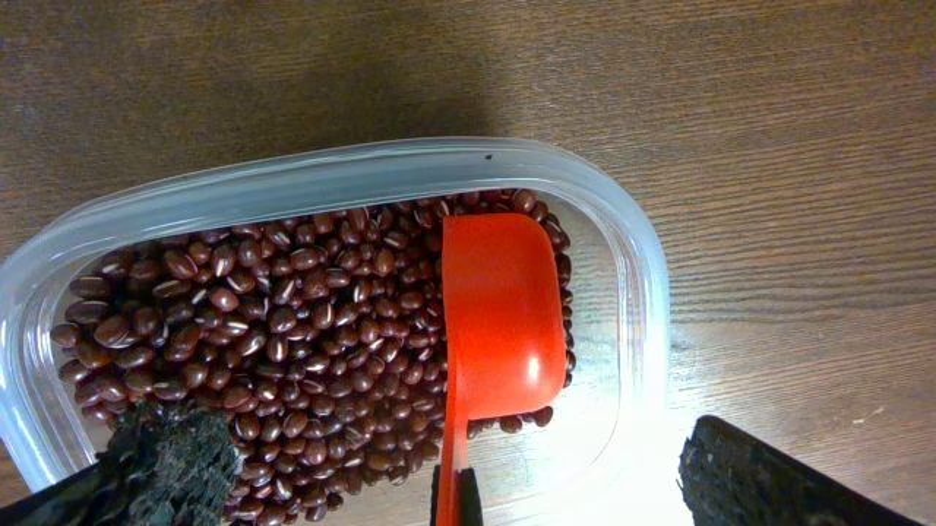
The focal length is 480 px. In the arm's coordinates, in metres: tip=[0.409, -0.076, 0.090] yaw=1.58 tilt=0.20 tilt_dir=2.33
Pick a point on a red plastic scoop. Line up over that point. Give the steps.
Red plastic scoop: pixel (499, 268)
Where the gripper would land: (440, 330)
Error right in the picture: about 0.015 m
Error up in the picture: about 0.023 m
Picture right, in the arm's axes = (cos(yaw), sin(yaw)) = (cos(1.58), sin(1.58)) = (-0.009, 1.000)
Picture up, in the arm's axes = (-sin(yaw), cos(yaw)) = (-1.000, -0.009)
Move = error right * picture right + error up * picture up = 0.015 * (-0.009, 1.000) + 0.023 * (-1.000, -0.009) = (-0.023, 0.015) m
Target = tip + move = (0.409, -0.076) + (-0.023, 0.015) = (0.386, -0.061) m
Distance to move = sqrt((-0.023)^2 + 0.015^2) = 0.027 m
Lined up already (within 0.02 m)? 0.027 >= 0.02, so no
